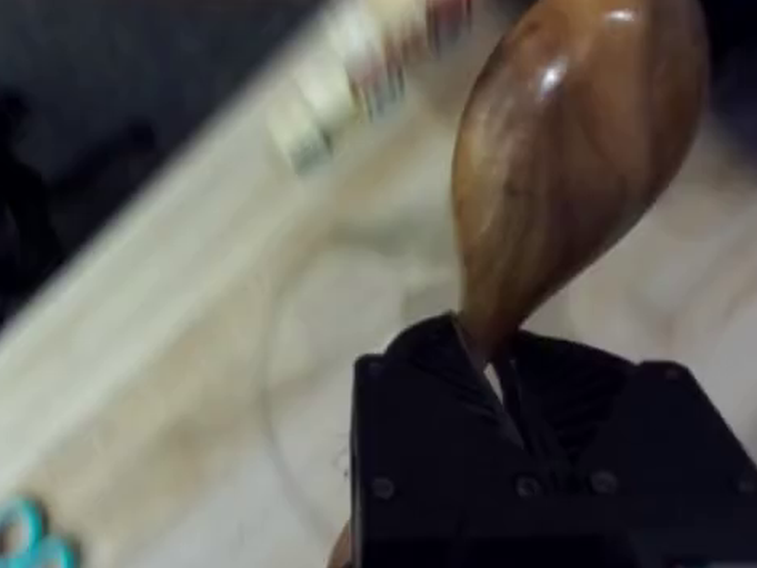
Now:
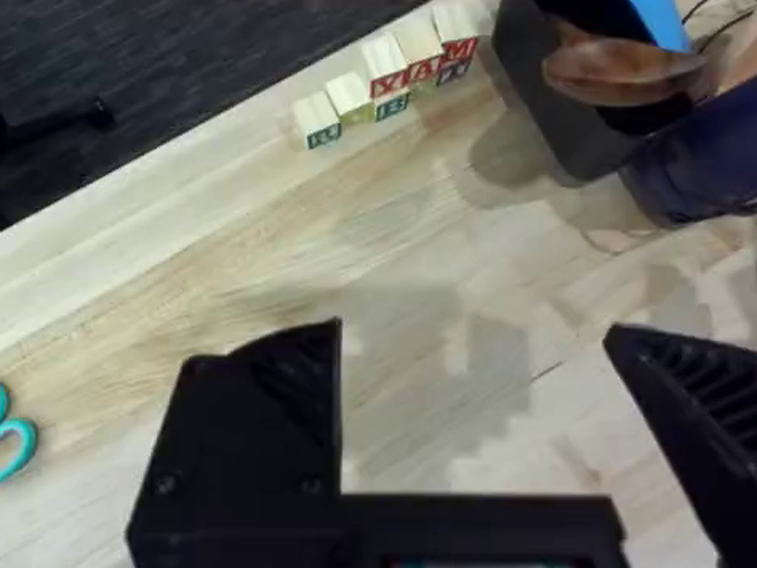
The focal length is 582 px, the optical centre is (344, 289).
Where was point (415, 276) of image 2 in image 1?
[452, 299]
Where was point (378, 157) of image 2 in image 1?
[382, 162]
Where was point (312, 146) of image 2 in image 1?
[298, 166]
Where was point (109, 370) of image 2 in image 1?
[136, 466]
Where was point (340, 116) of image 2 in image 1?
[322, 119]
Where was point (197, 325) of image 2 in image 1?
[216, 402]
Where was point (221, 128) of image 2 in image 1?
[198, 170]
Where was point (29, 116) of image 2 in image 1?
[76, 153]
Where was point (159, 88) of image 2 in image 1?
[189, 94]
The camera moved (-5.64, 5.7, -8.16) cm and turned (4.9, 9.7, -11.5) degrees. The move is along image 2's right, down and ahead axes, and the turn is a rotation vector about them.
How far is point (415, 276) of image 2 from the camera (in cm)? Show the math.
Match in image 1: (452, 299)
Lens distortion: small
Without the rotation = (452, 299) rotated by (-4.9, -9.7, 11.5) degrees = (344, 360)
Shift in y = 360 - 276 = 84 px
Pixels from centre = 360 - 289 = 71 px
Depth = (focal length · move down - pixels from centre · move ahead) / shift = (582 · 5.7 - 71 · (-8.16)) / 84 = (3317.4 - (-579.36)) / 84 = 3896.76 / 84 = 46.4 cm
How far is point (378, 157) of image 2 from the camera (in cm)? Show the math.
Match in image 1: (382, 162)
Lens distortion: small
Without the rotation = (382, 162) rotated by (-4.9, -9.7, 11.5) degrees = (303, 213)
Shift in x = 303 - 378 = -75 px
Pixels from centre = 303 - 344 = -41 px
Depth = (focal length · move right - pixels from centre · move ahead) / shift = (582 · (-5.64) - (-41) · (-8.16)) / (-75) = (-3282.48 - 334.56) / (-75) = -3617.04 / (-75) = 48.2 cm
